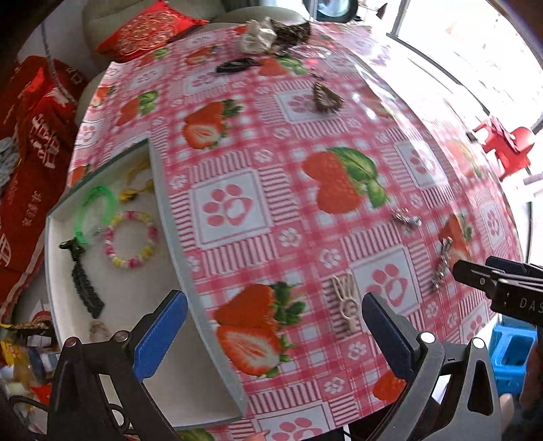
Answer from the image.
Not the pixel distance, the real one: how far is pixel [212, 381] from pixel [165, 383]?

5.4 cm

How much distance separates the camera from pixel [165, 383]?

14.5 cm

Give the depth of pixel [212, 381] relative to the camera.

14.9 cm

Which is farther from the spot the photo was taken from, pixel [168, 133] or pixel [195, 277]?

pixel [168, 133]

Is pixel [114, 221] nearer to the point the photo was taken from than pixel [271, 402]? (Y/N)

N

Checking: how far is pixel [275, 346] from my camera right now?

16.5 cm

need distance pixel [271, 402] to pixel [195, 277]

14.1 cm

